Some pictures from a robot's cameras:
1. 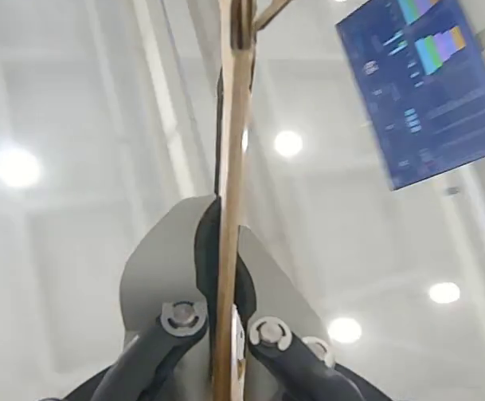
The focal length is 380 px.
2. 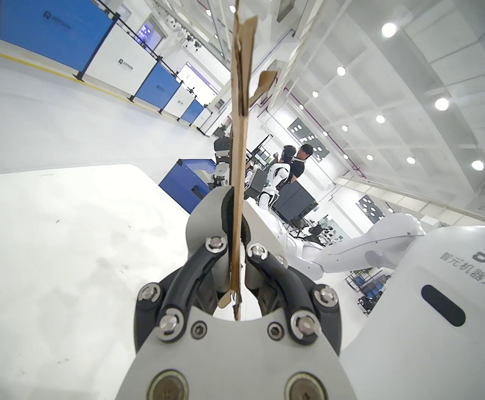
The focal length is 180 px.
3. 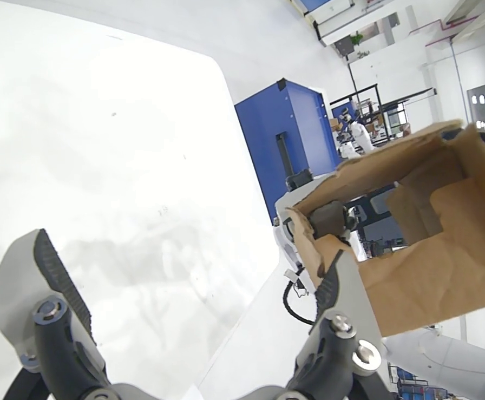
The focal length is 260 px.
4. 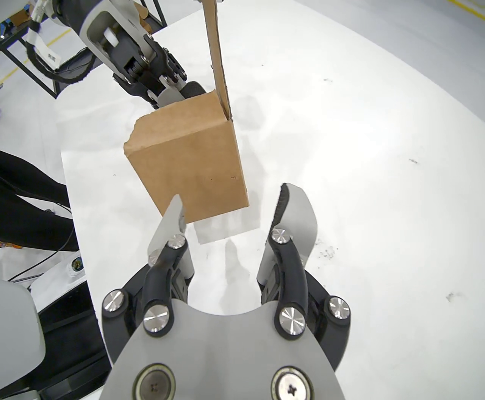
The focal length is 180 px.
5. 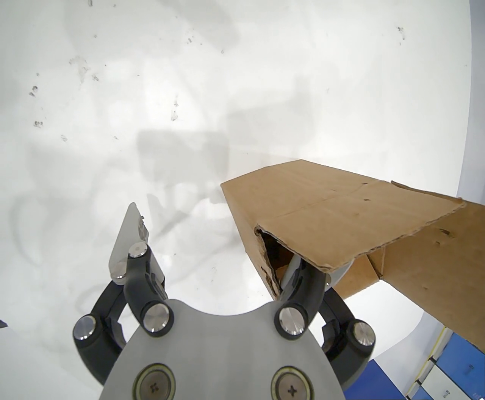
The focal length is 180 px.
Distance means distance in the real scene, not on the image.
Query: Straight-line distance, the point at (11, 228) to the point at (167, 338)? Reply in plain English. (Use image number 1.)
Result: That's roughly 495 cm.
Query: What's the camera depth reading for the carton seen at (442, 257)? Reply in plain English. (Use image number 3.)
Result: That's 14 cm.
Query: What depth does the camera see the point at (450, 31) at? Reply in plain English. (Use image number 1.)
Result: Maybe 319 cm.
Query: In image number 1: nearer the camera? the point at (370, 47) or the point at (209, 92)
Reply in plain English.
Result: That's the point at (370, 47).
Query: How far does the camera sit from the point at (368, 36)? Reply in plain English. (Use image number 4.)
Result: Roughly 117 cm from the viewpoint.
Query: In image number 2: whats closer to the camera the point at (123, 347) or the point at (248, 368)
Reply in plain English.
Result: The point at (248, 368), I think.
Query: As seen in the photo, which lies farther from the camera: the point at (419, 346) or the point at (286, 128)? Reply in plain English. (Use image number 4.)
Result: the point at (286, 128)
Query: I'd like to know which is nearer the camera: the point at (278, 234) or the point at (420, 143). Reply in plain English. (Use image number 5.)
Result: The point at (278, 234) is closer.
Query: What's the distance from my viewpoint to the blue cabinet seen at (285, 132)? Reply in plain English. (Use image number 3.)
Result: Looks like 80 cm.
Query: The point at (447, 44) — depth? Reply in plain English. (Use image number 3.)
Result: Its depth is about 644 cm.
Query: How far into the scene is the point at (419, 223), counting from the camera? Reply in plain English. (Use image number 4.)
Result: The camera is 20 cm from the point at (419, 223).
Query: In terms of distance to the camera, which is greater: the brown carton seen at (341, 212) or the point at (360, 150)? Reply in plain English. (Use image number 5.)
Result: Probably the point at (360, 150).
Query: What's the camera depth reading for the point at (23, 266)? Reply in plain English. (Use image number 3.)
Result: Roughly 7 cm.
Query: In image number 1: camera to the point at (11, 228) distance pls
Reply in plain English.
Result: The camera is 425 cm from the point at (11, 228).
